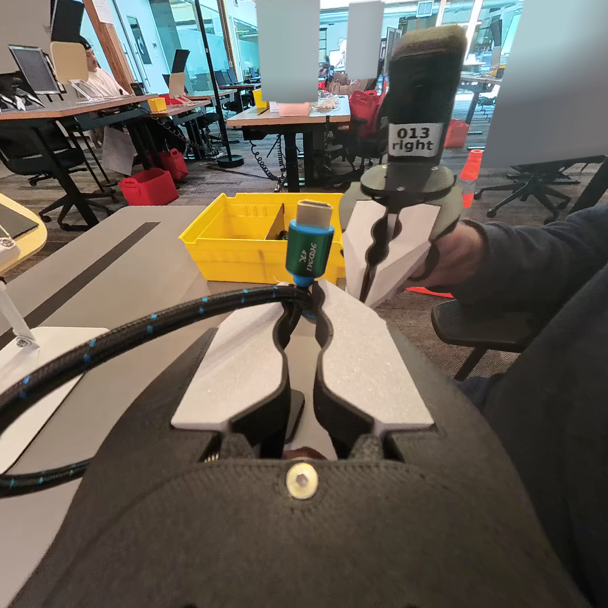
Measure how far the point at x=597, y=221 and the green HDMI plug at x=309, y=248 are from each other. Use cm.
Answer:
~39.1 cm
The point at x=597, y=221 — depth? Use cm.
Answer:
~29.4 cm
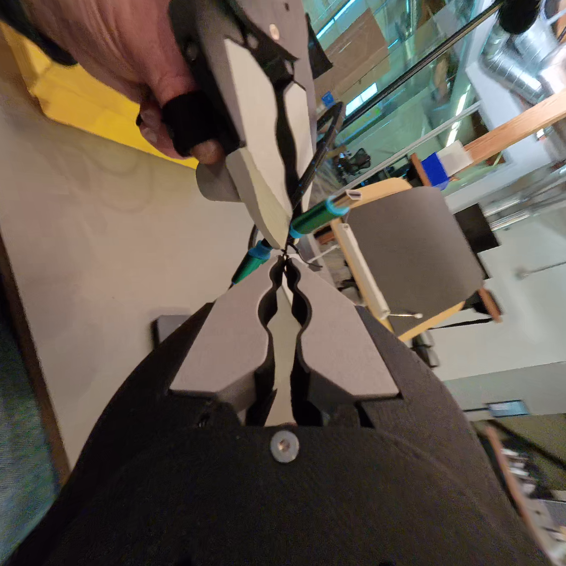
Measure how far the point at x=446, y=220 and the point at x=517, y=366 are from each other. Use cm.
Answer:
~474.0 cm
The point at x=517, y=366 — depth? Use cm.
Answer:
~374.0 cm
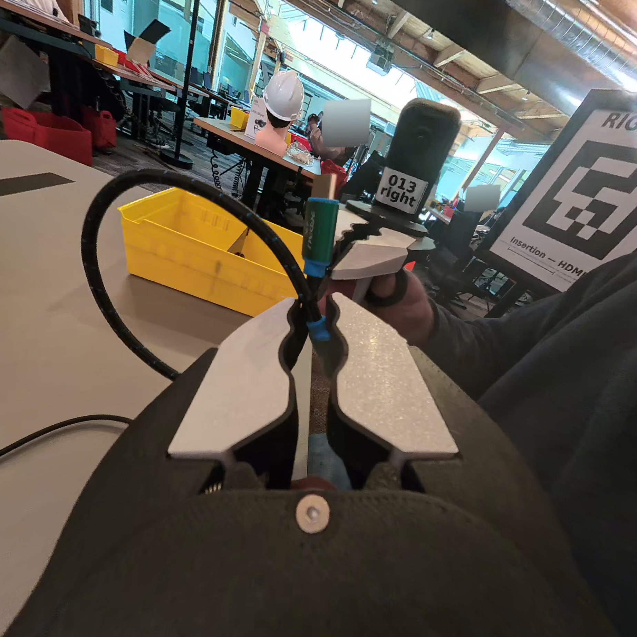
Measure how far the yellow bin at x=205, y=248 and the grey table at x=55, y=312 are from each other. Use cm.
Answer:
~19.4 cm
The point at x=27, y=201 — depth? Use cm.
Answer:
~47.4 cm
